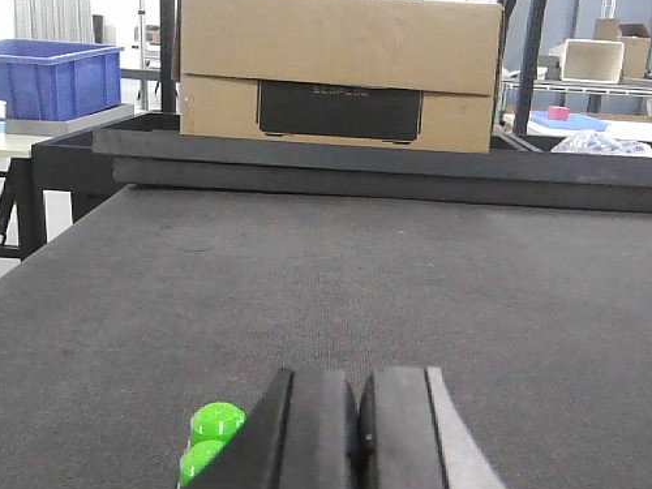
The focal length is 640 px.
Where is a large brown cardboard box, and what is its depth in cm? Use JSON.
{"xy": [334, 67], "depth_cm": 91.2}
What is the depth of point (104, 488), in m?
0.340
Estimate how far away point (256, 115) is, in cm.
92.3
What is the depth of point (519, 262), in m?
0.717
